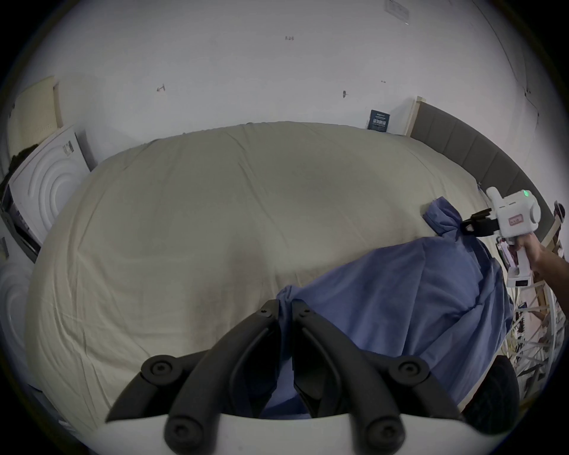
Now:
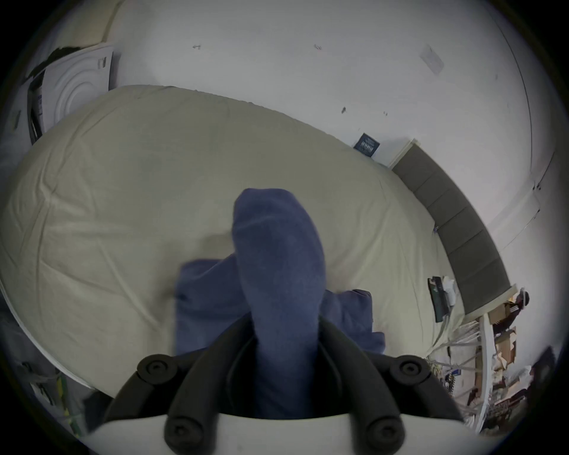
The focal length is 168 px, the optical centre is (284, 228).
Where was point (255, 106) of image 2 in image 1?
[258, 125]
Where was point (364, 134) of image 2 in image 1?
[372, 111]
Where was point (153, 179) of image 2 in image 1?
[222, 297]
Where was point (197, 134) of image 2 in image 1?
[229, 190]
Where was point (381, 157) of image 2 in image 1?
[395, 127]
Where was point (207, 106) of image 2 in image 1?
[210, 145]
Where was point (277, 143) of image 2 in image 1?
[320, 161]
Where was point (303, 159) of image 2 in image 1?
[357, 170]
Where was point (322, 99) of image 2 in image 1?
[320, 90]
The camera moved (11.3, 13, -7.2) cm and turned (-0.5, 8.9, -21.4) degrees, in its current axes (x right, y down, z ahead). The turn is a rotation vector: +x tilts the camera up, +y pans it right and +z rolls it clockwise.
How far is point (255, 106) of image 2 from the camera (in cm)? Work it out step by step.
Match in image 1: (258, 125)
Lens distortion: too large to triangulate
Estimated depth: about 71.6 cm
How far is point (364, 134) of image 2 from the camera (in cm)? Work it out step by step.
Match in image 1: (372, 111)
Lens distortion: too large to triangulate
Estimated depth: about 98.5 cm
